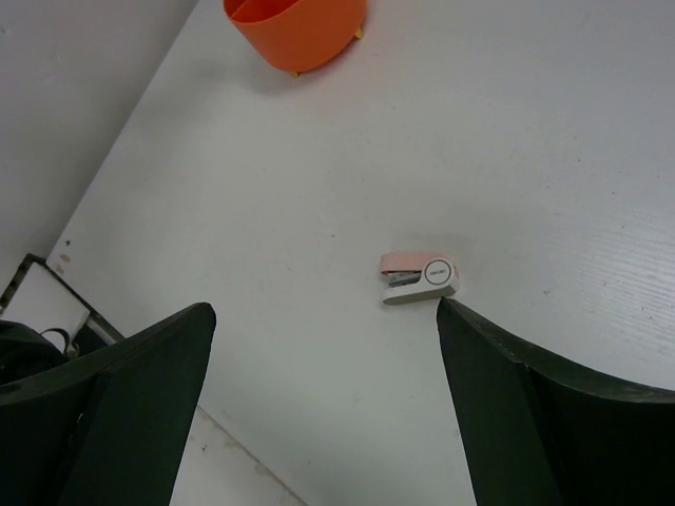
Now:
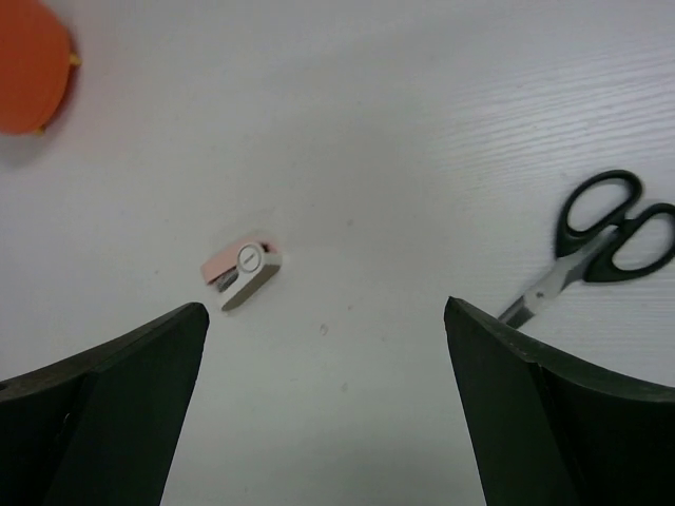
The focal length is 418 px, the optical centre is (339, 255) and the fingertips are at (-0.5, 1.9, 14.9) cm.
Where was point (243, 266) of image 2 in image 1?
[427, 275]
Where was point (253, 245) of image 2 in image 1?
[447, 263]
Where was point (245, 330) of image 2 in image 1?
[391, 329]
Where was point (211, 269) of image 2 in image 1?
[392, 261]
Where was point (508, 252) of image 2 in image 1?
out of view
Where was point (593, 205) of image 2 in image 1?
out of view
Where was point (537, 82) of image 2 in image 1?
out of view
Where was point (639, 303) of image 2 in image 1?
out of view
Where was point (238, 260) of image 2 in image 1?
[425, 267]
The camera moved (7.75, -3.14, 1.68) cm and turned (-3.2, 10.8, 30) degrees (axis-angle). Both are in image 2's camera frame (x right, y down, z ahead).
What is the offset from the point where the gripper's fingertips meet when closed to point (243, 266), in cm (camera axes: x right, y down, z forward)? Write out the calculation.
Match in image 1: (427, 275)
Lens distortion: small
Without the rotation = (427, 275) rotated by (3.2, -10.8, -30) degrees = (343, 227)
Shift in x = 343 - 243 = 100 px
Pixels from centre = 343 - 339 = 4 px
Depth = (focal length * move right - pixels from centre * move ahead) / shift = (418 * 7.75 - 4 * 1.68) / 100 = (3239.5 - 6.72) / 100 = 3232.78 / 100 = 32.3 cm
Right of the camera = (x - centre x) * depth / focal length = (243 - 339) * 32.3 / 418 = -7.4 cm
Down from the camera = (y - centre y) * depth / focal length = (266 - 255) * 32.3 / 418 = 0.8 cm
From the fingertips = (right, down, depth) - fingertips = (-7.4, 0.8, 32.3) - (-0.5, 1.9, 14.9) = (-6.9, -1.1, 17.4) cm
Between the fingers? no
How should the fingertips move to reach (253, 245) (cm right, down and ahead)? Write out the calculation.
Match in image 1: (447, 263)
Lens distortion: small
Without the rotation = (447, 263) rotated by (3.2, -10.8, -30) degrees = (354, 207)
Shift in x = 354 - 253 = 101 px
Pixels from centre = 354 - 339 = 15 px
Depth = (focal length * move right - pixels from centre * move ahead) / shift = (418 * 7.75 - 15 * 1.68) / 101 = (3239.5 - 25.2) / 101 = 3214.3 / 101 = 31.8 cm
Right of the camera = (x - centre x) * depth / focal length = (253 - 339) * 31.8 / 418 = -6.5 cm
Down from the camera = (y - centre y) * depth / focal length = (245 - 255) * 31.8 / 418 = -0.8 cm
From the fingertips = (right, down, depth) - fingertips = (-6.5, -0.8, 31.8) - (-0.5, 1.9, 14.9) = (-6.0, -2.7, 16.9) cm
Between the fingers? no
